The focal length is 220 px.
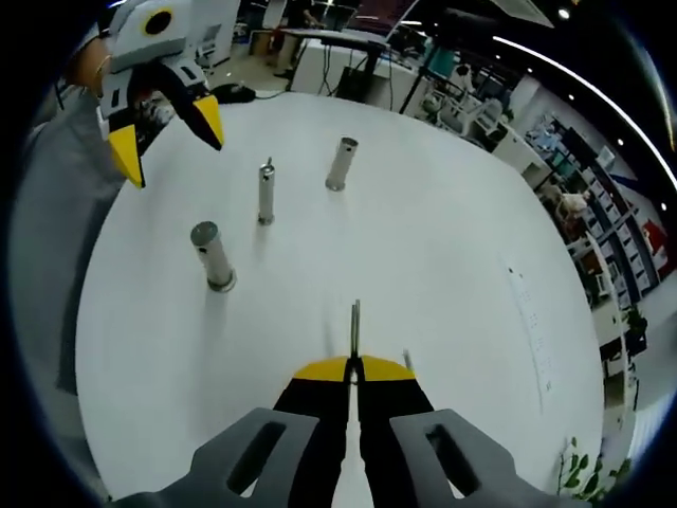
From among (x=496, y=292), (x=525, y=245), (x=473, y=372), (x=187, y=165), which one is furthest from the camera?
(x=525, y=245)

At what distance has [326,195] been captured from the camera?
254mm

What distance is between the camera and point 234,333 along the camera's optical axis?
5.90 inches

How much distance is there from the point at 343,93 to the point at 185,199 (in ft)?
7.087

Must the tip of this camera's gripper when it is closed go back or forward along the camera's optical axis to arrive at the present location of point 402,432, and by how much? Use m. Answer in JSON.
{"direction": "back", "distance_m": 0.078}

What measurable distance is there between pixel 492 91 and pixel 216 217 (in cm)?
641.7

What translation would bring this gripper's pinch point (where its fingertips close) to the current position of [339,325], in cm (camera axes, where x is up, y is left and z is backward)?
(0.6, 1.2, -5.6)

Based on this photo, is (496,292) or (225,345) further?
(496,292)

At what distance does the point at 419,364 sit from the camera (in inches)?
7.17

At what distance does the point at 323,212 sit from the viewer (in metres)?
0.239

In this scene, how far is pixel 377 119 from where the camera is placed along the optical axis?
1.440ft

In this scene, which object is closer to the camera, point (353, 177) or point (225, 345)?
point (225, 345)

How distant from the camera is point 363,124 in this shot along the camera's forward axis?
39.8cm

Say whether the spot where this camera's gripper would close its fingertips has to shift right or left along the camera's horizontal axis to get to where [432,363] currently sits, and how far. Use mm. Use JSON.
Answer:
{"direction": "right", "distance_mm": 75}

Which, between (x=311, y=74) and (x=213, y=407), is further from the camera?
(x=311, y=74)

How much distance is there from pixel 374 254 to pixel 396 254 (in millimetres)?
26

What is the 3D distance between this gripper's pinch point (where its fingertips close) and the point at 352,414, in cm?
6.1

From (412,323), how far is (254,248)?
0.536ft

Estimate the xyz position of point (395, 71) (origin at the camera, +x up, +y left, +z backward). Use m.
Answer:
(1.605, -0.393, -1.391)

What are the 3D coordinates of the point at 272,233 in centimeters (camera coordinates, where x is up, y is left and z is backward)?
(2.5, 7.4, -20.6)

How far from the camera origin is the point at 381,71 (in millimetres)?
1412

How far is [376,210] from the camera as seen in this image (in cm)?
26.7

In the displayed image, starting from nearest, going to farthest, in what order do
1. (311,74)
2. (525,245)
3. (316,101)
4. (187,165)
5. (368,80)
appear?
(187,165), (525,245), (316,101), (368,80), (311,74)

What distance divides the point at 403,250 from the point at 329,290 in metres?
0.101

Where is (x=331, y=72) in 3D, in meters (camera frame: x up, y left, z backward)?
(1.529, 0.144, -1.365)

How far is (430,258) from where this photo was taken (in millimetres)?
254

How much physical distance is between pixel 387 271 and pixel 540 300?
33.5cm
